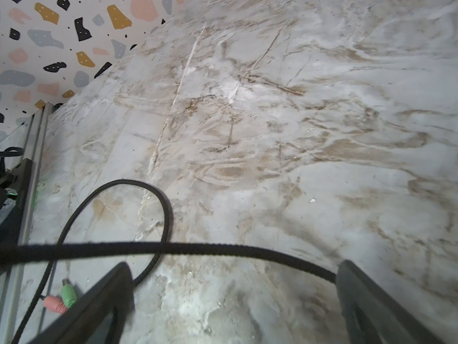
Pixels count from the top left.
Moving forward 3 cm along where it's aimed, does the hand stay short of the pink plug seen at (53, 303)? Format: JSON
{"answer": true}
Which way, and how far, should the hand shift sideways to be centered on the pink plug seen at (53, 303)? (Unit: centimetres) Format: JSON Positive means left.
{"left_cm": 15.4}
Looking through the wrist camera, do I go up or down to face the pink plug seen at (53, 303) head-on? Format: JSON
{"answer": "down"}
